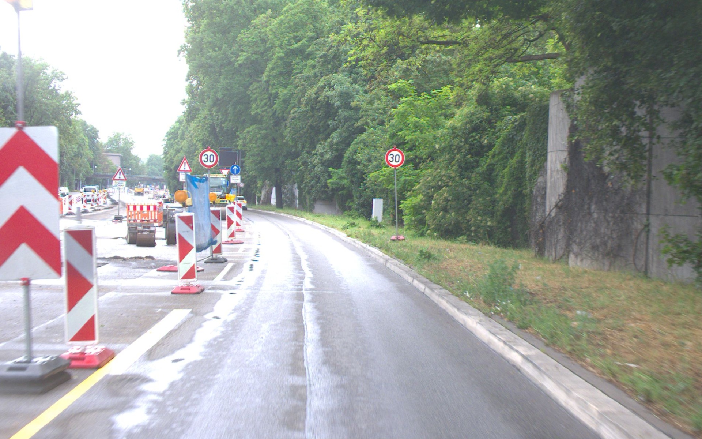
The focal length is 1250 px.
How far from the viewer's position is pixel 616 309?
1456cm

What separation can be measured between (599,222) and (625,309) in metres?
11.6

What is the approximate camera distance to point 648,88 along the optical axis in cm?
1881

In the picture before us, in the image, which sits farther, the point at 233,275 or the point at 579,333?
the point at 233,275

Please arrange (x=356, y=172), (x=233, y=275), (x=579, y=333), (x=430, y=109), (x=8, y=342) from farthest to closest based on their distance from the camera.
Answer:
(x=356, y=172), (x=430, y=109), (x=233, y=275), (x=8, y=342), (x=579, y=333)

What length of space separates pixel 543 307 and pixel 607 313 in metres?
0.91

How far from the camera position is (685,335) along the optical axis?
12.2 metres

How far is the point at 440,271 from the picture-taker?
23.9 m

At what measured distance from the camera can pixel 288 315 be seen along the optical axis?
16.2m

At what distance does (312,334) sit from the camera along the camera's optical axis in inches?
565

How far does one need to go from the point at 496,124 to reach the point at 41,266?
111 feet

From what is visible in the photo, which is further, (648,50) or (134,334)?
(648,50)

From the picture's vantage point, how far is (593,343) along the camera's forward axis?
38.0ft

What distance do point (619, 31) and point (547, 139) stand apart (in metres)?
15.9

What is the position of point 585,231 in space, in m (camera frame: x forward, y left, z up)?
(26.59, -5.03, -0.34)

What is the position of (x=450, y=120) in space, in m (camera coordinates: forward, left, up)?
(45.16, -3.69, 3.36)

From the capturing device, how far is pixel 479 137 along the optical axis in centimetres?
4247

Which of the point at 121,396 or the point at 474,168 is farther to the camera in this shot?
the point at 474,168

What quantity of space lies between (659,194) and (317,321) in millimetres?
11389

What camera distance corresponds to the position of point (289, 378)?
35.3 ft

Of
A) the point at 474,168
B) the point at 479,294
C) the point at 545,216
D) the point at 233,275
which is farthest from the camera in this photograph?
the point at 474,168

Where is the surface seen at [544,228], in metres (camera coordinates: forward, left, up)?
(36.40, -5.70, -0.39)

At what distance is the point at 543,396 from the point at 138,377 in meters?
3.39
